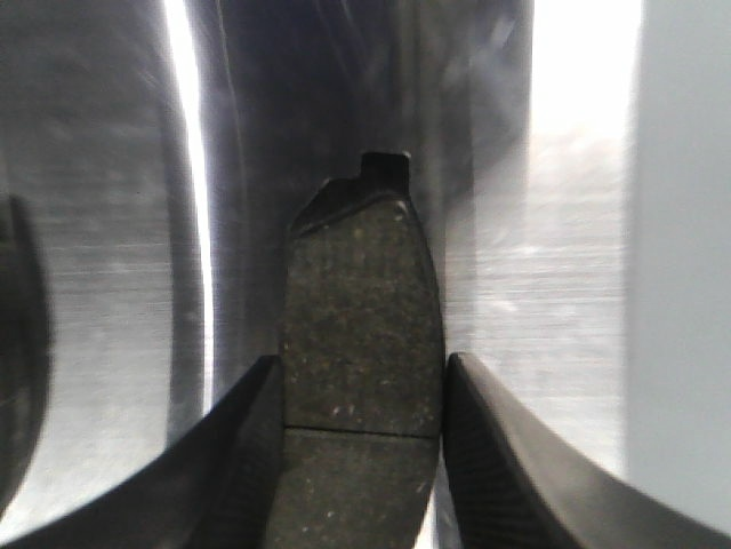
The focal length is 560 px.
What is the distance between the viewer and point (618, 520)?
0.200 ft

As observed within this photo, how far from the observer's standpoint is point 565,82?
0.576ft

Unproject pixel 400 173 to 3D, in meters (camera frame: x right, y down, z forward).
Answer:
(0.010, -0.024, 0.159)

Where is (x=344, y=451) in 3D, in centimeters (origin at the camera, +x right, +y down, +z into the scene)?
(-0.4, 3.7, 10.8)

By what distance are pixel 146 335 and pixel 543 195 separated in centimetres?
14.0

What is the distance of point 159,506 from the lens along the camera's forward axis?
0.07 m

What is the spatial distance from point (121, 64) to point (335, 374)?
13.4 cm

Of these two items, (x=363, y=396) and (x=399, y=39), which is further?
(x=399, y=39)

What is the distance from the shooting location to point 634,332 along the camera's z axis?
0.18m

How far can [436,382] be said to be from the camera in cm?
11.1

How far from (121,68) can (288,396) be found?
13.2 centimetres

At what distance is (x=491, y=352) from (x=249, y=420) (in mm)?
115

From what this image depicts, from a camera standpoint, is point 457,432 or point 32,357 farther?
point 32,357

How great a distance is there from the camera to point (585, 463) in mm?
77

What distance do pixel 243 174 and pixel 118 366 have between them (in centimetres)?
7.9

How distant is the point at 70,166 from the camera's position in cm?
18.9

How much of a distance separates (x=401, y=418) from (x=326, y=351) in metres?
0.02

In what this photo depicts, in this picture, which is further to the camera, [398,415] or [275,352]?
[275,352]

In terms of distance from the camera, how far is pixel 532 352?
186 mm

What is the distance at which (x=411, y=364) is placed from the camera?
0.363 ft

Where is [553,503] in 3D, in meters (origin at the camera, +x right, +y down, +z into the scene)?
(0.022, 0.028, 0.065)
